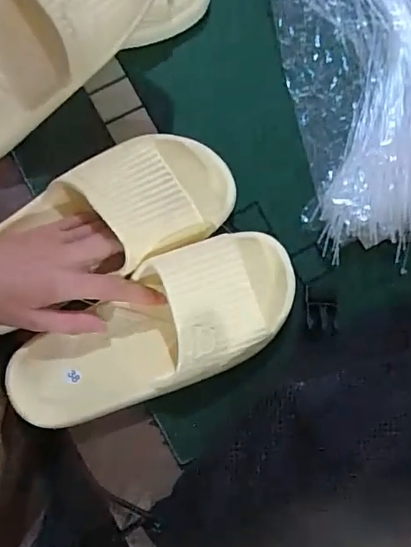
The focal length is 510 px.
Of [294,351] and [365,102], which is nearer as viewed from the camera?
[294,351]

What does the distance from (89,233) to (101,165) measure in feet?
0.184

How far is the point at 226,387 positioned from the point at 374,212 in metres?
0.194

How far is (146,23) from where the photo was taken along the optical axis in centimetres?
47.5

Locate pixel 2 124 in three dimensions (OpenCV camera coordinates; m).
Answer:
(-0.170, -0.121, 0.425)

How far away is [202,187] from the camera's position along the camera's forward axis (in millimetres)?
442

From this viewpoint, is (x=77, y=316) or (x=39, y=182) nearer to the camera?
(x=77, y=316)

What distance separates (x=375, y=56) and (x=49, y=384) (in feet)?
1.367

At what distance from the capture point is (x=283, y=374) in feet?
1.360

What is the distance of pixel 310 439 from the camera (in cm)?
40.3

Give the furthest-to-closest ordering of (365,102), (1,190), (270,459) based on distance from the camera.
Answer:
(365,102), (1,190), (270,459)

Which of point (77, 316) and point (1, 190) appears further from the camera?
point (1, 190)

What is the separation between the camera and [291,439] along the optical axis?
0.405 metres

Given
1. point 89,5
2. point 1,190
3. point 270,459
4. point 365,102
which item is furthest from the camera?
point 365,102

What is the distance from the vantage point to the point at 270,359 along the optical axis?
0.423 m

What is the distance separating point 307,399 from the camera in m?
0.408

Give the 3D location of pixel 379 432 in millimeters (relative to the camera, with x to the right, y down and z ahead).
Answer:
(134, 126, 393)

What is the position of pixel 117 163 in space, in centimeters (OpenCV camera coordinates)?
(-7.2, -8.6, 41.5)

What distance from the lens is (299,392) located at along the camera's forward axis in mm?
409

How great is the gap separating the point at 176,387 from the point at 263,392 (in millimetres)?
72

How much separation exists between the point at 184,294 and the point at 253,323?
0.200ft

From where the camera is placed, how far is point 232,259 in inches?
16.10

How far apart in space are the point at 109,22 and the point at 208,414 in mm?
306
